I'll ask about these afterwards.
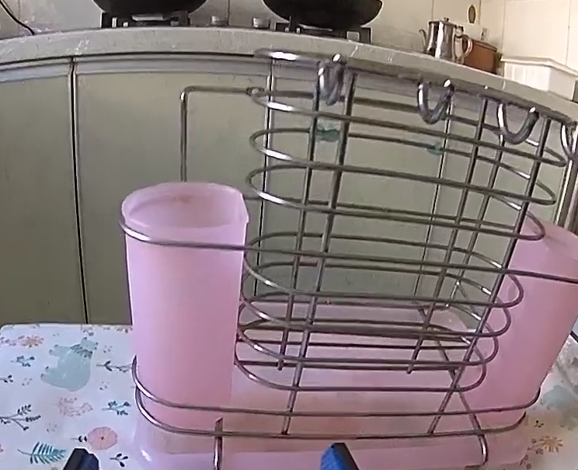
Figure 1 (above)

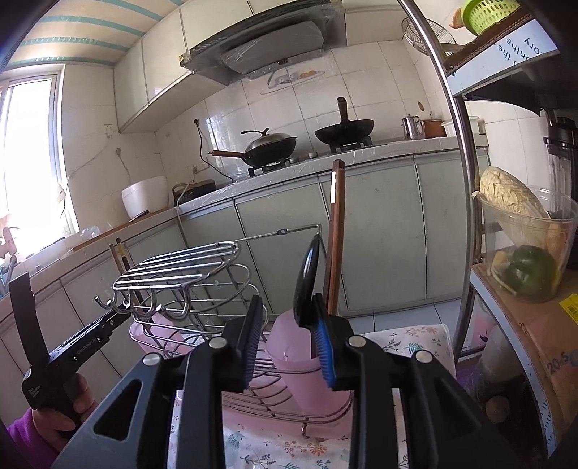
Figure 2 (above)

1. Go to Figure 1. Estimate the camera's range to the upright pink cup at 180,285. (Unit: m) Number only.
0.209
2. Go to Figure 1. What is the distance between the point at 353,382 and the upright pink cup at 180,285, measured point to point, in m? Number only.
0.158
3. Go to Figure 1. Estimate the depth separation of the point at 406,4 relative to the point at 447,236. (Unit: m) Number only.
0.320
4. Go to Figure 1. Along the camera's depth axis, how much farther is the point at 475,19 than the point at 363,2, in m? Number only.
0.201
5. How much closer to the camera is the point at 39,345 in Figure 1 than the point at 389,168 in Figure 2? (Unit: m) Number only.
0.394
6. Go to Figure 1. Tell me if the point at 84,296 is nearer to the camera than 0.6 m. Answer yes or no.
no
